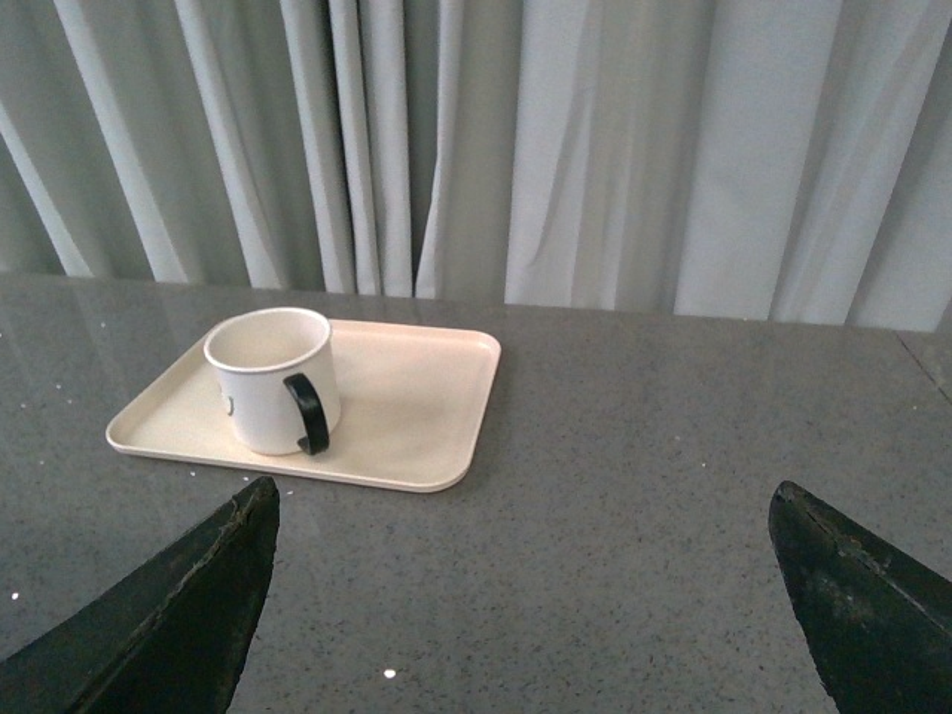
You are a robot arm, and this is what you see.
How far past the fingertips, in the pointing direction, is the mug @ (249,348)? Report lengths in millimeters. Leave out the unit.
341
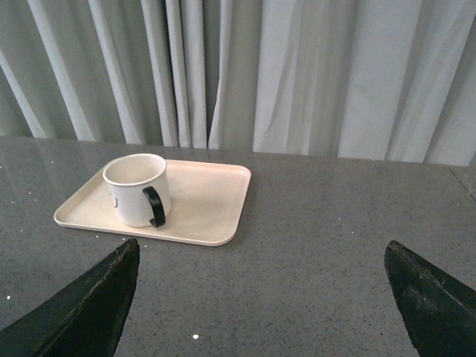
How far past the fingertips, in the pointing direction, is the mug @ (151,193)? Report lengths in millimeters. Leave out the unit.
276
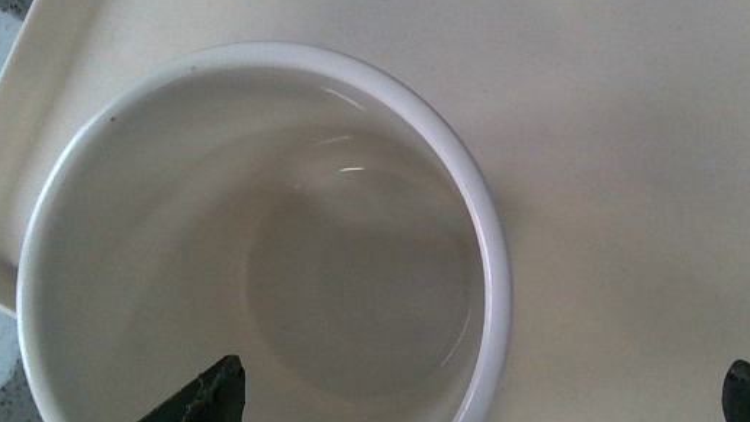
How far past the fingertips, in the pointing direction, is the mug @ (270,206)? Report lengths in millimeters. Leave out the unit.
90
